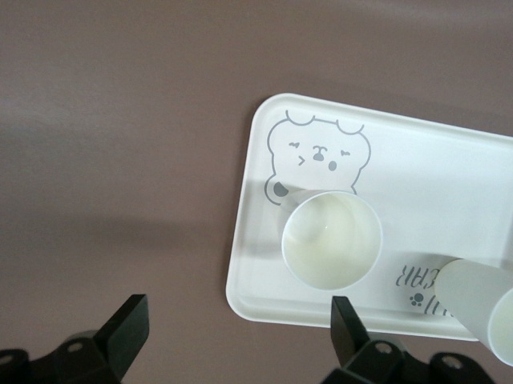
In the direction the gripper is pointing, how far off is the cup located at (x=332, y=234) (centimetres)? 14.2 cm forward.
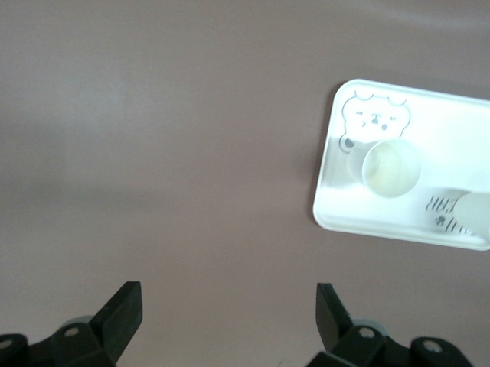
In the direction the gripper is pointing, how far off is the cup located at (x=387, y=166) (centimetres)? 28.4 cm forward.
